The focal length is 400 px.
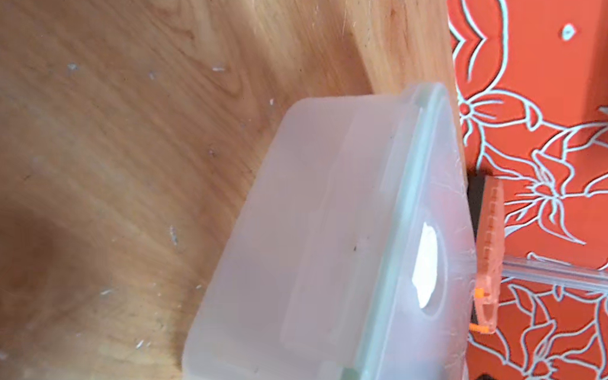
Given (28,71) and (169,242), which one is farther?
(169,242)

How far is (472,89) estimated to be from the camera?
55.1cm

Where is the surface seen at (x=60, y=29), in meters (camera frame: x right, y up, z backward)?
(-0.059, 0.037, -0.108)

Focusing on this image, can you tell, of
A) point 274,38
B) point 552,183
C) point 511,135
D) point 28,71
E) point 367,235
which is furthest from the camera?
point 552,183

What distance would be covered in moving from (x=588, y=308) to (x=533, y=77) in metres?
0.538

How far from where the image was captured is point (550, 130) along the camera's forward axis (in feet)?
1.804

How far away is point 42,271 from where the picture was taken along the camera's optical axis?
109 mm

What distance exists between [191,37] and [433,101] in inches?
3.40

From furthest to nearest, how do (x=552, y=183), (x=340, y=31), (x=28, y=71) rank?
(x=552, y=183), (x=340, y=31), (x=28, y=71)

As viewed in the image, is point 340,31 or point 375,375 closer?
point 375,375

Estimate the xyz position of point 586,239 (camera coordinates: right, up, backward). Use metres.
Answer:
(0.554, -0.090, -0.704)

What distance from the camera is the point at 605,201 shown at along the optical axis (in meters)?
0.609

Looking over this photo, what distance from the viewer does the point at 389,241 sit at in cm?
11.8

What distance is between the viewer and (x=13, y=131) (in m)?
0.102

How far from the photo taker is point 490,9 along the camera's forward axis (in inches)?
17.84

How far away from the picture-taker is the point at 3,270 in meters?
0.103

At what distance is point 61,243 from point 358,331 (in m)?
0.080

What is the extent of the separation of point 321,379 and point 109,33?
0.106m

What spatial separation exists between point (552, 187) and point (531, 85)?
218 mm

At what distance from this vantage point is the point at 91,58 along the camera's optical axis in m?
0.115

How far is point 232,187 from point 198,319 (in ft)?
0.157

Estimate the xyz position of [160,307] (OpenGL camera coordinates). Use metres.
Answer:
(-0.046, -0.036, -0.140)
